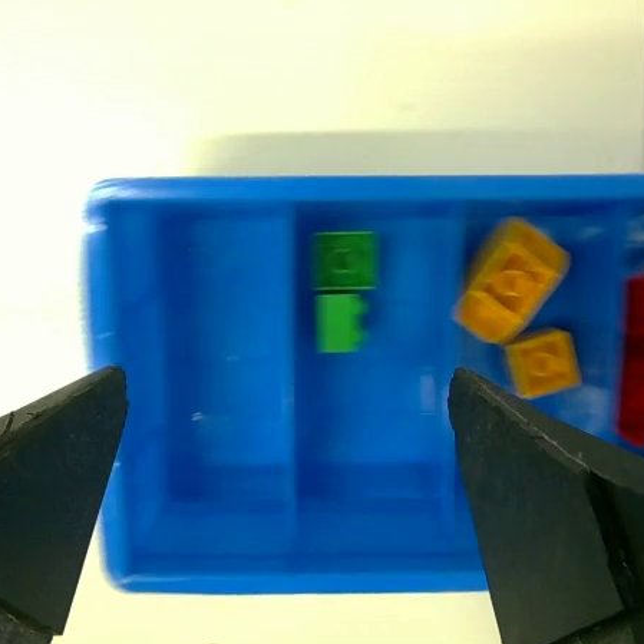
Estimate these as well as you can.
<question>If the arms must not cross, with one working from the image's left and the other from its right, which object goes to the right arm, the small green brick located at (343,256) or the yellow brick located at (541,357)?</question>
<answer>the yellow brick</answer>
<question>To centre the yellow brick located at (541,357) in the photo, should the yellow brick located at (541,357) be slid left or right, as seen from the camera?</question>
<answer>left</answer>
